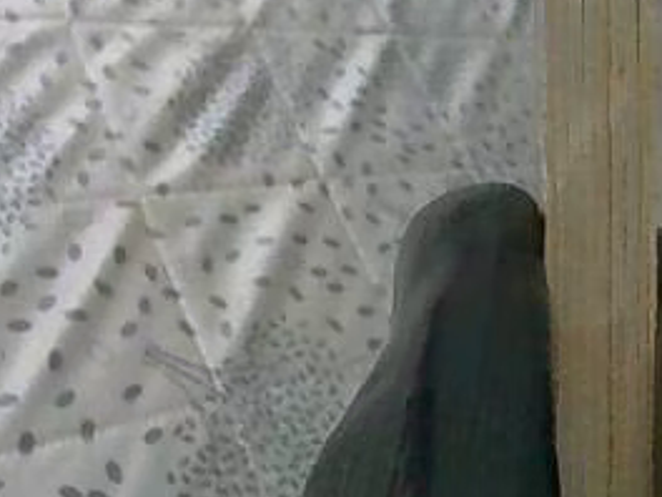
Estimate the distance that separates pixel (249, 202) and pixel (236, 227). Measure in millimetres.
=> About 17 mm
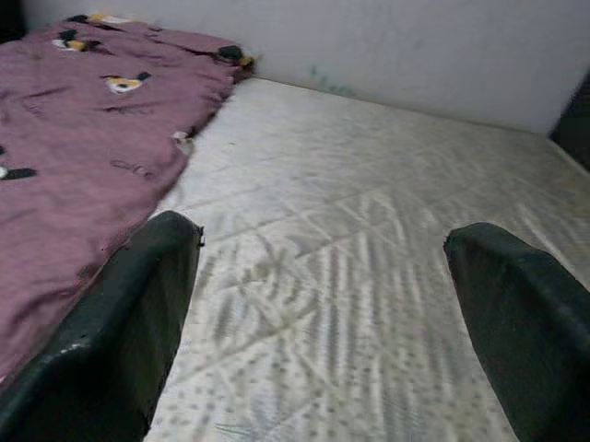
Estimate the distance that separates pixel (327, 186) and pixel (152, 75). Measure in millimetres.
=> About 584 mm
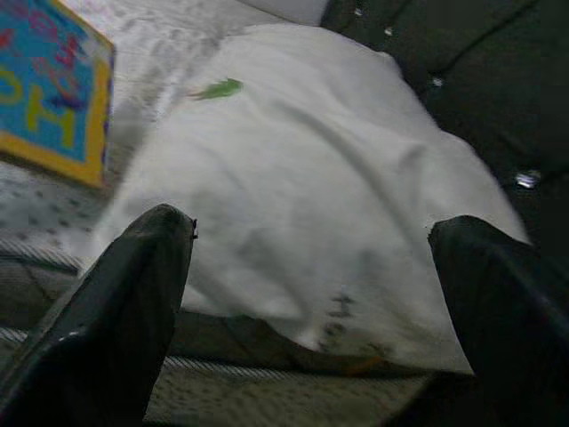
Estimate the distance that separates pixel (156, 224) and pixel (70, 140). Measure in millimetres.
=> About 314 mm
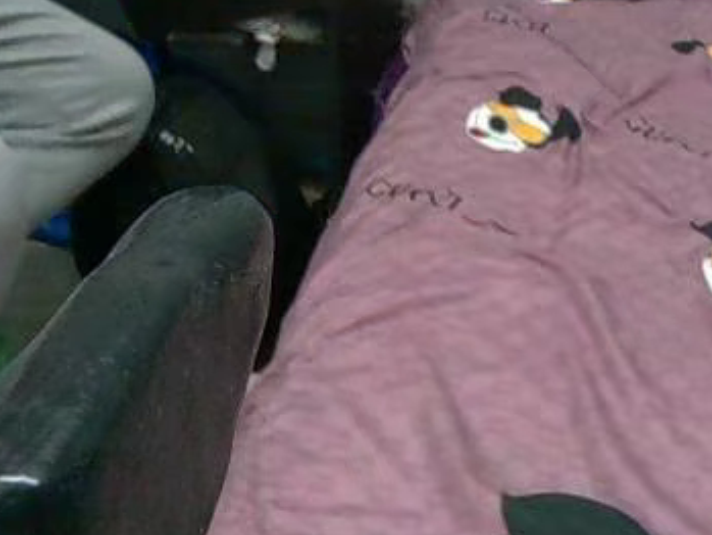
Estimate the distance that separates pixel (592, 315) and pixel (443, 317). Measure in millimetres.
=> About 108 mm
